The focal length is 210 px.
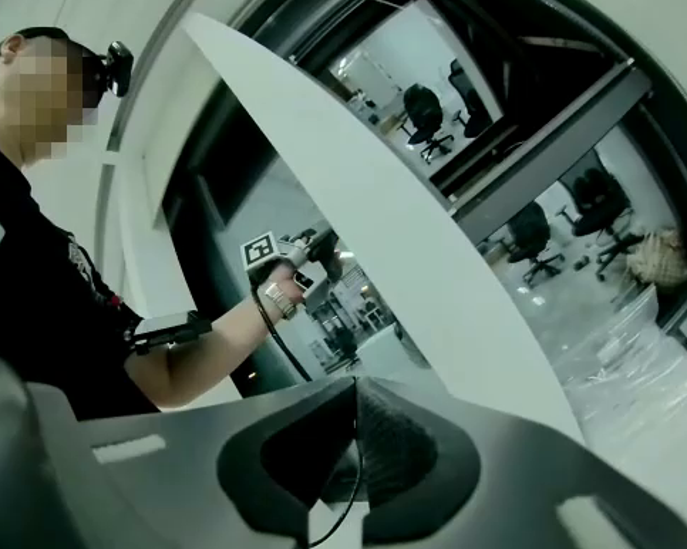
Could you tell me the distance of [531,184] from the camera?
0.32 meters

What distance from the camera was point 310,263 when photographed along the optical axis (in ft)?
1.19

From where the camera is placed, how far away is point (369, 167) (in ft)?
0.61

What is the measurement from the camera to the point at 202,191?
3.967ft

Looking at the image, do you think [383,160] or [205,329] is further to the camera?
[205,329]

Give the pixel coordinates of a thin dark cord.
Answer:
(352, 498)

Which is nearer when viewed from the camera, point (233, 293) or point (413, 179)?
point (413, 179)

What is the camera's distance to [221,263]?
1079 mm

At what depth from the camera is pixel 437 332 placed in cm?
17.5

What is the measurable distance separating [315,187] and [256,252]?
0.19 meters

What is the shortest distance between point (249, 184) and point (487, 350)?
123.6cm

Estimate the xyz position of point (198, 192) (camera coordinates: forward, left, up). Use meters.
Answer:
(1.198, 0.932, 0.516)

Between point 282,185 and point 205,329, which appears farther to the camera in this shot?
point 282,185

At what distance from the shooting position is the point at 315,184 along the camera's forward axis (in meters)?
0.22

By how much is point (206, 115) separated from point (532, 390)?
69.11 inches

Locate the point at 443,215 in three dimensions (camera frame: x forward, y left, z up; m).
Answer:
(0.162, -0.081, 0.049)

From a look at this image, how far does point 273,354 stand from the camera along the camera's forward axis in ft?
3.10

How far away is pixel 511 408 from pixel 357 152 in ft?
0.93
